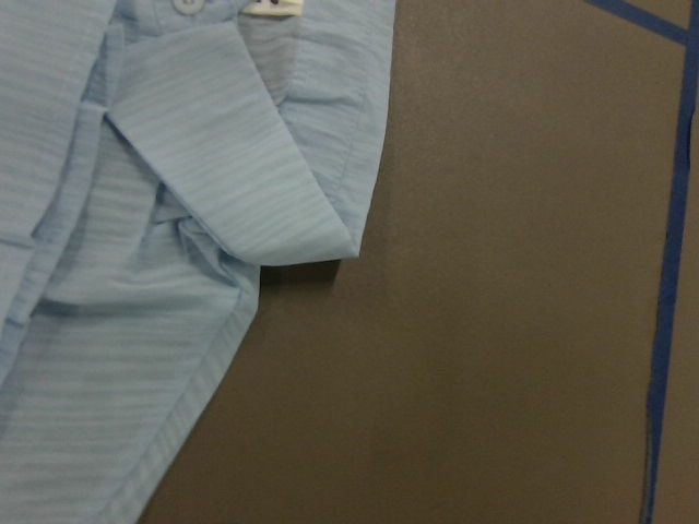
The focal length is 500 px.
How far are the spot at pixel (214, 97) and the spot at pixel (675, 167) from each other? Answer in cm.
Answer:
22.6cm
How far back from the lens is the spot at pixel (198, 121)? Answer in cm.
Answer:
20.3cm
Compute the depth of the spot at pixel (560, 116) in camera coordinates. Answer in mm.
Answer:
246mm
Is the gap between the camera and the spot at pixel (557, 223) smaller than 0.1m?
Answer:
no
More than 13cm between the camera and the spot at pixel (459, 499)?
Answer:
yes
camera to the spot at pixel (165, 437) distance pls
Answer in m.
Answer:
0.183m
